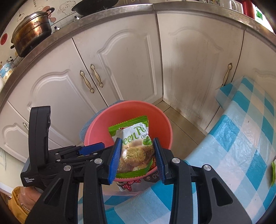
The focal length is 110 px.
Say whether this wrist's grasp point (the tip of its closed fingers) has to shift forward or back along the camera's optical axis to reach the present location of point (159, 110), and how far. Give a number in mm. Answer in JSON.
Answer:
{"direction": "forward", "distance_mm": 138}

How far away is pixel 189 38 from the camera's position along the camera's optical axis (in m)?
0.33

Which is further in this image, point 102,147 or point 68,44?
point 68,44

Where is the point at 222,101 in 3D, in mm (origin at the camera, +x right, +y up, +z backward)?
(353, 55, -343)

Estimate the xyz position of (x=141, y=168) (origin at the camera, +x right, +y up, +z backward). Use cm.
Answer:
(0.3, -5.8, -10.2)

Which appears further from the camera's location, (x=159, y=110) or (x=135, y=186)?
(x=135, y=186)

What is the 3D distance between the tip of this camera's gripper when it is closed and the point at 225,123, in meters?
0.15

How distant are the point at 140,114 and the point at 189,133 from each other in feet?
1.79

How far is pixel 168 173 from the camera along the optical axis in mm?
67

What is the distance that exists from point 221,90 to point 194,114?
0.992 feet

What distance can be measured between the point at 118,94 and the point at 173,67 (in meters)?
0.35

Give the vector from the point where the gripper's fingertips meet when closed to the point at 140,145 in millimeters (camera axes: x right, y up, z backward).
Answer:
(1, 2, 19)

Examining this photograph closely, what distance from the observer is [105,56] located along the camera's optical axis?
39.9 cm

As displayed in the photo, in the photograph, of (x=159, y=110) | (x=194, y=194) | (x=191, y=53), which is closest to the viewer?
(x=194, y=194)

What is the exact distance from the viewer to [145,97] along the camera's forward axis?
73.3cm

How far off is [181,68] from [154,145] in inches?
20.58

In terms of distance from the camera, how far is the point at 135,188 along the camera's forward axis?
1.170ft

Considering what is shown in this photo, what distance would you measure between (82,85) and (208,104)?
63.2 cm

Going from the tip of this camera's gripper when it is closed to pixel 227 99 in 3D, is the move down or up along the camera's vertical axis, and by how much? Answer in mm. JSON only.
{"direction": "up", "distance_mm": 95}

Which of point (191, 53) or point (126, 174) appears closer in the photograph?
point (126, 174)

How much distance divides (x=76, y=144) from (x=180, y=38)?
868 millimetres

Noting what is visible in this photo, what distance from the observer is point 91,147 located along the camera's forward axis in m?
0.19

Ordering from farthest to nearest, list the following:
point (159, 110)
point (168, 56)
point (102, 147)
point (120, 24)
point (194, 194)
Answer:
point (168, 56) > point (120, 24) > point (159, 110) > point (102, 147) > point (194, 194)

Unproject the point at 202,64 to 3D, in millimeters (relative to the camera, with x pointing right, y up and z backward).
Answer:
(281, 220, -367)

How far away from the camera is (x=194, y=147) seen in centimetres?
64.1

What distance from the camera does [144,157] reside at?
10.5cm

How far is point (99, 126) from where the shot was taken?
0.967 feet
